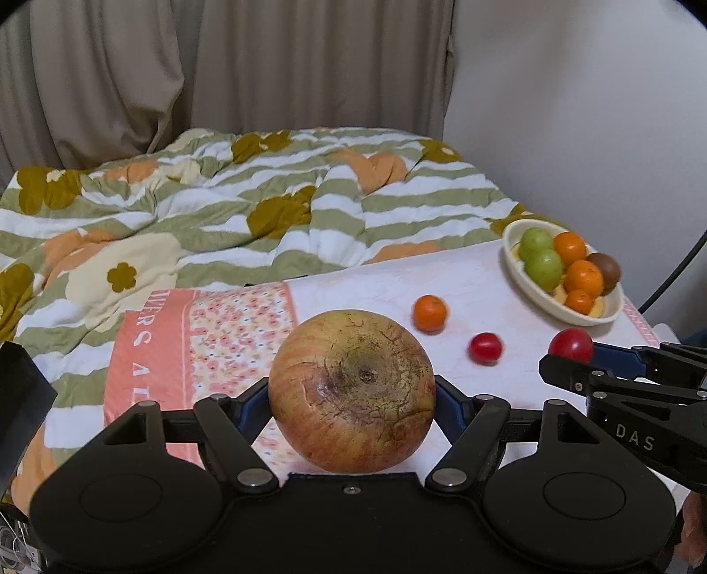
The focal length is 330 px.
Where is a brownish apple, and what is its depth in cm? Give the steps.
Location: (352, 379)
Opposite edges: (268, 391), (435, 391)
Span in the image = 435 - 268 = 167 px
Physical span: about 6.4 cm
Distance from the camera = focal length * physical span / span in the image = 330 * 6.4 / 167 = 12.6 cm
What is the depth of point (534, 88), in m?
0.79
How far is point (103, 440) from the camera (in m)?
0.07
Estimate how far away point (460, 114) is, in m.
1.18
